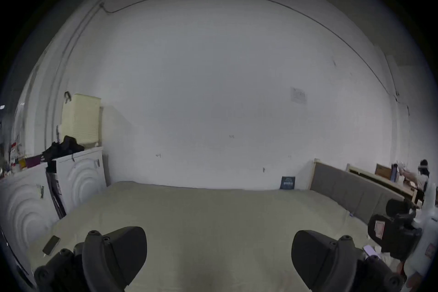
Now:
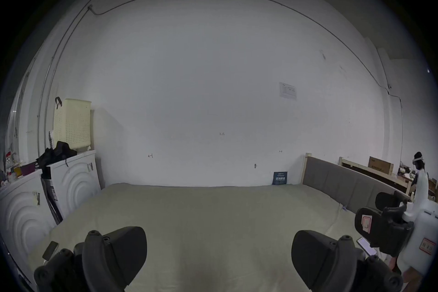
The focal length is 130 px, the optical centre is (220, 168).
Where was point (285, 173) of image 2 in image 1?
[293, 178]
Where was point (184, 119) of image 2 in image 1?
[194, 120]
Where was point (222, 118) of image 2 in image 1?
[232, 120]
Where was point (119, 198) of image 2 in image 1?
[125, 196]
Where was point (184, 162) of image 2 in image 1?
[191, 163]
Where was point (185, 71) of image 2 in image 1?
[196, 72]
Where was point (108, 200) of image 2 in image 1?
[113, 197]
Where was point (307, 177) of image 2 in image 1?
[315, 183]
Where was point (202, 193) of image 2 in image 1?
[209, 195]
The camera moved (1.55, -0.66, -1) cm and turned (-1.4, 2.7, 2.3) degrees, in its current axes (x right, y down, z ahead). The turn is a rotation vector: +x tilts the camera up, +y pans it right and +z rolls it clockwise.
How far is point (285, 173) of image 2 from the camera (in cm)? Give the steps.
Same point in image 1: (293, 178)
Lens distortion: too large to triangulate
Estimated depth ≈ 130.9 cm
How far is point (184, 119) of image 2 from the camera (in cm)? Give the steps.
Same point in image 1: (194, 120)
Lens distortion: small
Corrected for the turn = (194, 120) rotated by (1.4, -2.7, -2.3) degrees = (185, 117)
Shift in y = 117 − 119 = -2 px, too small to triangulate
Estimated depth ≈ 103.9 cm
